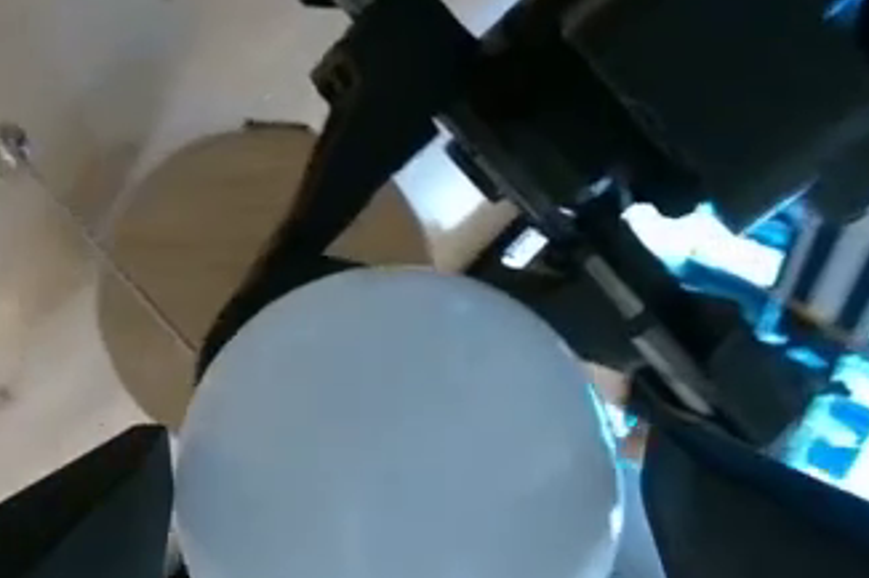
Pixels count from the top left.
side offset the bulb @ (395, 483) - 0.3 centimeters left
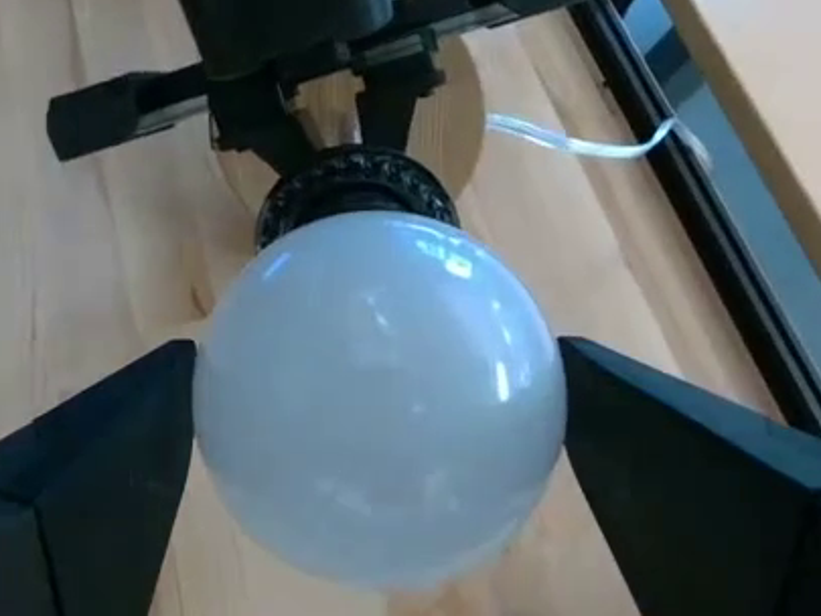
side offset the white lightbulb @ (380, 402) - 0.2 centimeters left
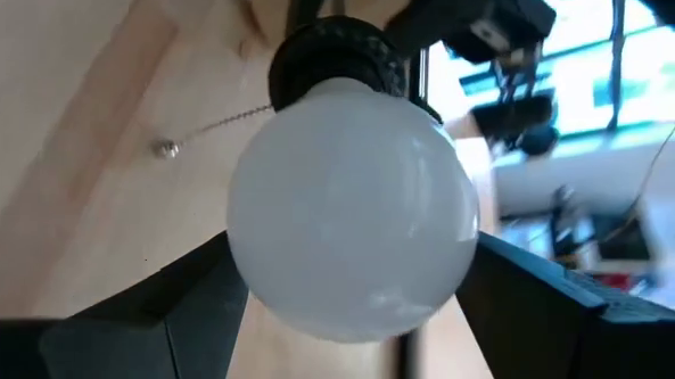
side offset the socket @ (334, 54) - 0.4 centimeters left
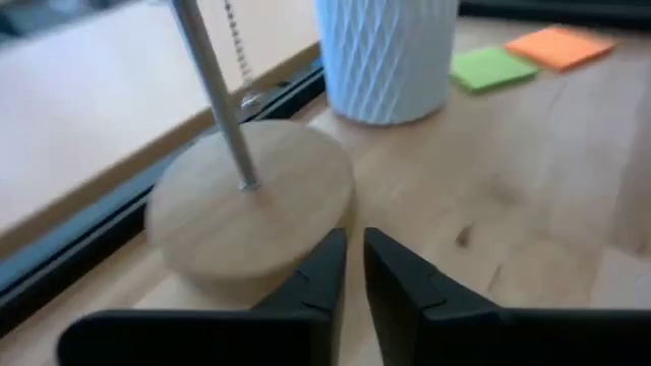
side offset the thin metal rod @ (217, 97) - 6.9 centimeters left
